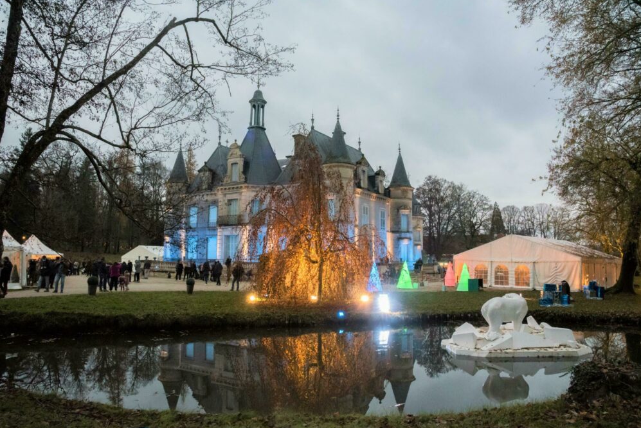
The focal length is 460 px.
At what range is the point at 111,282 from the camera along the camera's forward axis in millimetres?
19774

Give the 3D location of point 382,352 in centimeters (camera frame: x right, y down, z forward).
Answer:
(148, 329, 1104)

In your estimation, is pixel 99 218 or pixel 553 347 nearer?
pixel 553 347

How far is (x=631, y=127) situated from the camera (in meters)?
17.9

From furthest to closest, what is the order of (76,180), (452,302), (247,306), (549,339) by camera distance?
(452,302) → (247,306) → (549,339) → (76,180)

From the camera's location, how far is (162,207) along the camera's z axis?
8.40m

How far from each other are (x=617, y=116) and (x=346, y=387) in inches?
598

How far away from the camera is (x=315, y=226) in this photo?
15.5m

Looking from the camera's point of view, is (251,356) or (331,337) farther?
(331,337)

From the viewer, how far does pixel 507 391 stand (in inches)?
318

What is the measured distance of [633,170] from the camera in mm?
19629

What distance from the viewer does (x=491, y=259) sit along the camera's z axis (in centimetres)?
2725

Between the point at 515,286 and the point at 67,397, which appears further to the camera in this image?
the point at 515,286

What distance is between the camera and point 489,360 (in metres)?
10.3

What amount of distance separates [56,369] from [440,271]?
3216cm

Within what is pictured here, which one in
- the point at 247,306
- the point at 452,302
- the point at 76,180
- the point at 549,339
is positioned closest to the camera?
the point at 76,180

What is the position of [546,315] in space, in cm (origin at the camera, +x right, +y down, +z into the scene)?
(776, 348, 1600)

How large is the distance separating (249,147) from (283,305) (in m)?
26.2

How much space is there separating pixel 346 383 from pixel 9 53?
25.1 feet

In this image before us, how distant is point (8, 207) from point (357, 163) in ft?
104

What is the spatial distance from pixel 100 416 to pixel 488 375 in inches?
271

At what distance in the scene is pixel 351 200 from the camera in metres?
16.9

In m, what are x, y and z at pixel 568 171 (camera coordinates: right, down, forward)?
(10.95, -1.86, 20.56)
